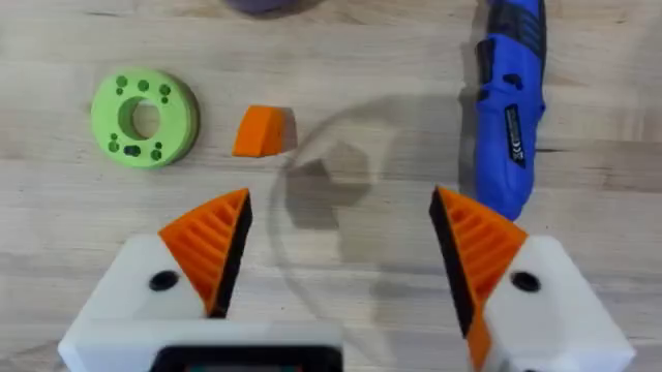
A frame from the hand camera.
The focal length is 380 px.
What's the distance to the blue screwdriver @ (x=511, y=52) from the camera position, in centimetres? 30.2
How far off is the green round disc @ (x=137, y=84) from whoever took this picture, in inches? 13.0
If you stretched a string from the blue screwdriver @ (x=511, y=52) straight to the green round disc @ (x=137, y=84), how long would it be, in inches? 12.4
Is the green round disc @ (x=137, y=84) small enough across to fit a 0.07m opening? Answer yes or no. No
